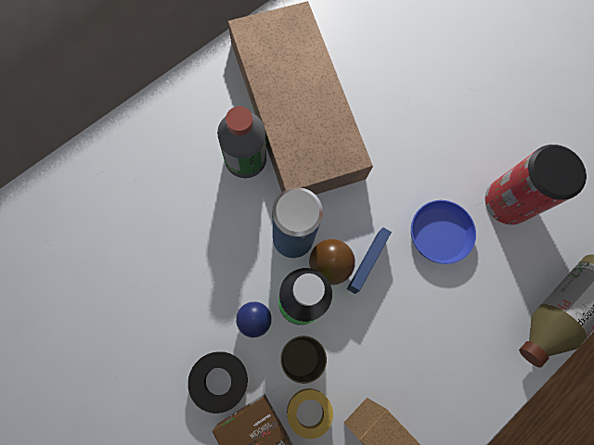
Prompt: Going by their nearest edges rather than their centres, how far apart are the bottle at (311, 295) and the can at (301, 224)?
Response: About 2.9 centimeters

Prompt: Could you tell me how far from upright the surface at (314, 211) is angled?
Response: About 89°

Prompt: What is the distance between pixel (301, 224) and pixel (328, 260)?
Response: About 9.0 centimeters

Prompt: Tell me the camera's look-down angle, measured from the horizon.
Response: About 75°

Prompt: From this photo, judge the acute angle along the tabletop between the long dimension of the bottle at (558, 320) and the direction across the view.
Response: About 43°

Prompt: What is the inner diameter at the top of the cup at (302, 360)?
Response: About 4.6 centimeters

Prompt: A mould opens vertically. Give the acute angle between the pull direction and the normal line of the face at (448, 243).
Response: About 0°

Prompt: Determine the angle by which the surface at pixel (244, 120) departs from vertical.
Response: About 89°

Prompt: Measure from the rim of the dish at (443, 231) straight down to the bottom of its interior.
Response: About 1.6 centimeters

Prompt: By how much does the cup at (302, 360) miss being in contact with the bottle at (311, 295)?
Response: About 1.4 centimeters

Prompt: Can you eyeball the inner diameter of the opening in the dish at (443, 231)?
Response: About 8.2 centimeters

